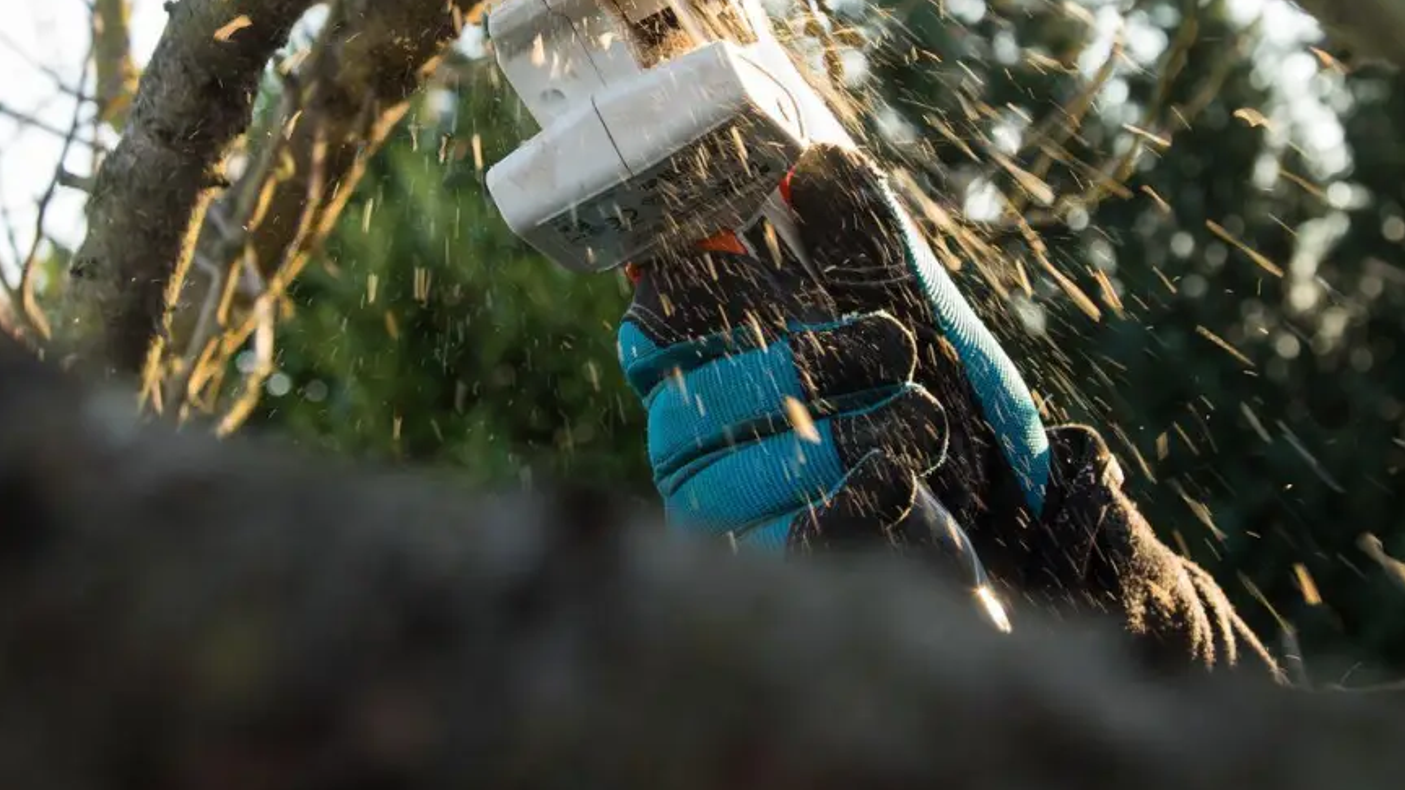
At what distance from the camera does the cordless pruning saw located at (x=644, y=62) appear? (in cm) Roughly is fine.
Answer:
60 centimeters from the camera.
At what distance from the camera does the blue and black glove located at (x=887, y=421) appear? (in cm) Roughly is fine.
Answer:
55 centimeters from the camera.
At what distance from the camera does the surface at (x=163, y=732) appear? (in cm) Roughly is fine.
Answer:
20 centimeters from the camera.
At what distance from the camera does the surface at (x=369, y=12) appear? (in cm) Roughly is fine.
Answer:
69 centimeters from the camera.
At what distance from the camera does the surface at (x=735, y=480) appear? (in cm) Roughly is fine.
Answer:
56 centimeters from the camera.
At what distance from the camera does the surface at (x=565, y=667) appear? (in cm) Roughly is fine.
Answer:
20 centimeters from the camera.
